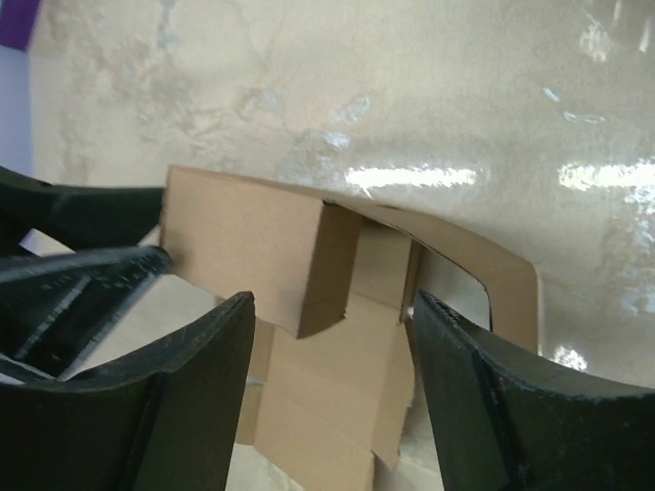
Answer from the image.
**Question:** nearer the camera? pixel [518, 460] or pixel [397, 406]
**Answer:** pixel [518, 460]

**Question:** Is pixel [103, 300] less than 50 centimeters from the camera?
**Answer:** Yep

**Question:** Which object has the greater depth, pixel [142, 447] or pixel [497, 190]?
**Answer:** pixel [497, 190]

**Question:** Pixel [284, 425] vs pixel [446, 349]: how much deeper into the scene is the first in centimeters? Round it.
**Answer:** 21

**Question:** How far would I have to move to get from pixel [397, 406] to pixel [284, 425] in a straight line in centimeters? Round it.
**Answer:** 11

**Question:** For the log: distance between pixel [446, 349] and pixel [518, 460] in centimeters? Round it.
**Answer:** 4

